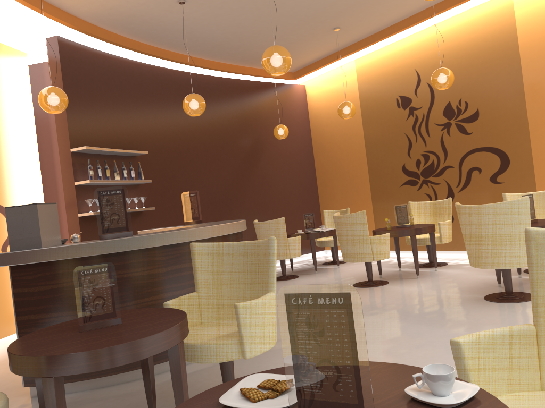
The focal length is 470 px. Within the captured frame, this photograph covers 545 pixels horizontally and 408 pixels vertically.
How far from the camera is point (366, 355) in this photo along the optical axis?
1.02m

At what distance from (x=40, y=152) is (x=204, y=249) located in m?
5.06

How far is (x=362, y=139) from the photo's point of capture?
9297 mm

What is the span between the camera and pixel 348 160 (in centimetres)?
965

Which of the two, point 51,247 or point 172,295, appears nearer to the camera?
point 51,247

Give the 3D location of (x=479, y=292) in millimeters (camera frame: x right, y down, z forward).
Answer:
(2260, 969, 5159)

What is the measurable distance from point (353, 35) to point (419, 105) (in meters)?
1.67

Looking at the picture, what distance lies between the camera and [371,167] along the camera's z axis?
9173 mm

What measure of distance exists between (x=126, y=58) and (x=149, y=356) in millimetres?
6308

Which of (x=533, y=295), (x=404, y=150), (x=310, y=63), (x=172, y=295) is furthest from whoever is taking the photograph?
(x=310, y=63)

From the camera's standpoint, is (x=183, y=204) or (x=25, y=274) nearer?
(x=25, y=274)

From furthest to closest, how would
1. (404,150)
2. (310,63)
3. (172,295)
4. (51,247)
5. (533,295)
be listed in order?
1. (310,63)
2. (404,150)
3. (172,295)
4. (51,247)
5. (533,295)

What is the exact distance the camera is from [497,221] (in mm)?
4450

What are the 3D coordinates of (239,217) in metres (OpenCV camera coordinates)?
(-0.64, 0.26, 9.08)

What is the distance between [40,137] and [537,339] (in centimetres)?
728

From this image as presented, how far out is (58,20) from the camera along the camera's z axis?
5.96m

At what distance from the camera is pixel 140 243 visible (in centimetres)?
361

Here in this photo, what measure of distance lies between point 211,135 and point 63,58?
120 inches

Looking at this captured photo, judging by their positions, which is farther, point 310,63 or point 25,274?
point 310,63

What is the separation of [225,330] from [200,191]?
5.70m

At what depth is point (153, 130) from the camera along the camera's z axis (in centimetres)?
776

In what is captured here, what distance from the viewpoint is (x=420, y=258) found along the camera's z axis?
323 inches

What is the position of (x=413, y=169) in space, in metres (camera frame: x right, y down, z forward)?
(2.51, -0.61, 8.40)
